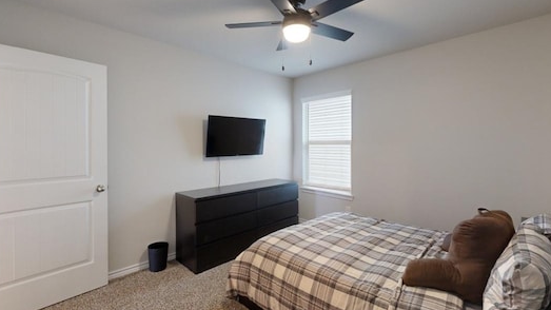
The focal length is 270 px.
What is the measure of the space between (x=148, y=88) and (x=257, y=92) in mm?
1591

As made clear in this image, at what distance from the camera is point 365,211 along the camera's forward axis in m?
3.73

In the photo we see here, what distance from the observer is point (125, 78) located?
2787 mm

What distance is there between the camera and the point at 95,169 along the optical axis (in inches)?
98.1

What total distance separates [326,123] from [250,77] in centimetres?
138

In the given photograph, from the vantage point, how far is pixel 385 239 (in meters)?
2.17

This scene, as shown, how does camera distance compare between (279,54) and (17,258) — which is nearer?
(17,258)

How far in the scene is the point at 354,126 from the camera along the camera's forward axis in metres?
3.81

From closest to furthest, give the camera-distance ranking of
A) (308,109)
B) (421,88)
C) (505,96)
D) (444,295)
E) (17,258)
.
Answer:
(444,295) < (17,258) < (505,96) < (421,88) < (308,109)

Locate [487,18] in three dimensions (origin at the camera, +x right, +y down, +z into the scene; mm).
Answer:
(1926, -1242, 2397)

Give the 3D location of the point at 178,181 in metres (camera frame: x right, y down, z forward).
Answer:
(-1.15, 0.32, 3.24)

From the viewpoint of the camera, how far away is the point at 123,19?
8.13 ft

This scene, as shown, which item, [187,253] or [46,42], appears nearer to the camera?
[46,42]

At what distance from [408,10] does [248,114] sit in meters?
2.36

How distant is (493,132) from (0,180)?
170 inches

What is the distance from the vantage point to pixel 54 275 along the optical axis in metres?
2.29

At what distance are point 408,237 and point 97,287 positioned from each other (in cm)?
279

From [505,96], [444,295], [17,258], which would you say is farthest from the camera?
[505,96]

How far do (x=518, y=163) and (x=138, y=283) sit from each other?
12.5 feet

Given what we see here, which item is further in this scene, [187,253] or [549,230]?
[187,253]

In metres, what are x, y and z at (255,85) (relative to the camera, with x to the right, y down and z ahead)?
(-0.30, -1.04, 4.01)

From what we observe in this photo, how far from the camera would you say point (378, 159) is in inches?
141

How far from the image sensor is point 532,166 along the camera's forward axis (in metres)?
2.50
